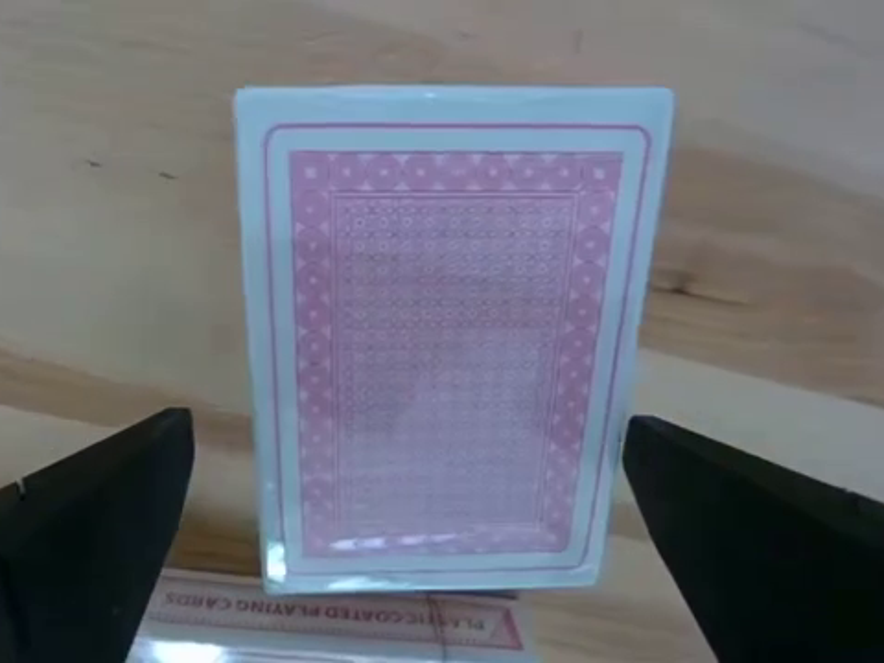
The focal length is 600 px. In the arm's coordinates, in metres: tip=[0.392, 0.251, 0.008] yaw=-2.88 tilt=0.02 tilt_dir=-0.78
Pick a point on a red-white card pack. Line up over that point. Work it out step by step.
Red-white card pack: pixel (452, 332)
Where the gripper would land: (414, 436)
Offset right in the picture ~ 0.005 m
Offset up in the picture ~ 0.022 m
Picture right, in the arm's axes = (cos(yaw), sin(yaw)) = (cos(-2.88), sin(-2.88)) = (-0.966, -0.259)
Picture up, in the arm's axes = (-sin(yaw), cos(yaw)) = (0.259, -0.966)
Move = offset right * picture right + offset up * picture up = 0.005 * (-0.966, -0.259) + 0.022 * (0.259, -0.966) = (0.001, -0.023) m
Goal = tip + move = (0.392, 0.251) + (0.001, -0.023) = (0.393, 0.228) m
Distance to move = sqrt(0.001**2 + (-0.023)**2) = 0.023 m
Lined up before moving (within 0.02 m)? 0.023 >= 0.02, so no
